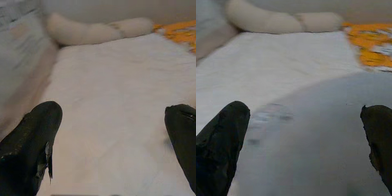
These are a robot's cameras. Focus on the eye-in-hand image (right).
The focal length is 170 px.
How far off is pixel 281,130 from whoever took this picture? Tell me briefly. Answer: The range from the camera to pixel 281,130 is 0.219 m.
How far off is pixel 212,53 from whoever took this picture? Tell me briefly. Answer: The range from the camera to pixel 212,53 is 0.825 m.
How far off is pixel 222,31 from whoever took this picture? Tell me briefly. Answer: The range from the camera to pixel 222,31 is 0.971 m.
How far off is pixel 357,63 from whoever took this picture? Tell me briefly. Answer: The range from the camera to pixel 357,63 is 0.700 m.
How far off is pixel 267,79 from whoever took this picture? Tell me briefly. Answer: The range from the camera to pixel 267,79 is 0.607 m.
How far off is pixel 211,140 from whoever took this picture? Tell me briefly. Answer: The range from the camera to pixel 211,140 is 0.063 m.
Check whether the distance from the camera to pixel 208,143 exceeds 0.1 m. Answer: No.
From pixel 281,130, how far is pixel 212,53? Tell me briefly. Answer: Measured point to point, pixel 281,130 and pixel 212,53 are 0.760 m apart.
